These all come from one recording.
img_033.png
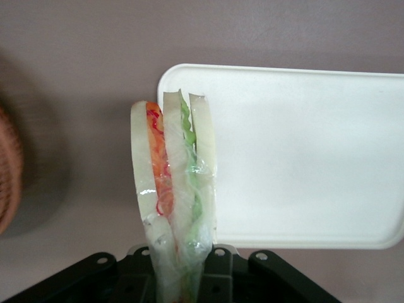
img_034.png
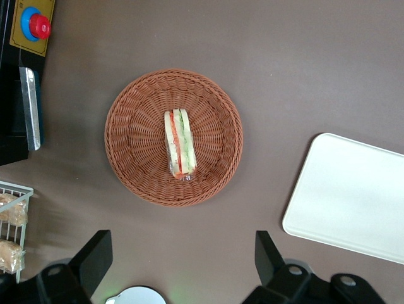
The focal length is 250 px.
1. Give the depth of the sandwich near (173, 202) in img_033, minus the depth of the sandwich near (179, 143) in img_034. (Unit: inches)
-14.6 in
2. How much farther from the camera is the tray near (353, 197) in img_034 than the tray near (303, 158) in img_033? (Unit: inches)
10.0 in
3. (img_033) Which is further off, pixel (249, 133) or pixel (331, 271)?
Pixel (331, 271)
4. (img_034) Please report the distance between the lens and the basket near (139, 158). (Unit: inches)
22.6 in
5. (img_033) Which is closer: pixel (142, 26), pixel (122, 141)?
Pixel (142, 26)
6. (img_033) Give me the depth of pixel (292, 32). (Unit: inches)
11.3 in
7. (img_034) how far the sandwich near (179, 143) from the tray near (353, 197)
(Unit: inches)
17.7 in
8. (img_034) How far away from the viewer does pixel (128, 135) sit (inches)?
22.1 in
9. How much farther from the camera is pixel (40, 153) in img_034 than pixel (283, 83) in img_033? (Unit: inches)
10.9 in
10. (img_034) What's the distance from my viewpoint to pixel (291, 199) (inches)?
23.5 in
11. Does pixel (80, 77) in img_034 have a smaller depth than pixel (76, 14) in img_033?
No
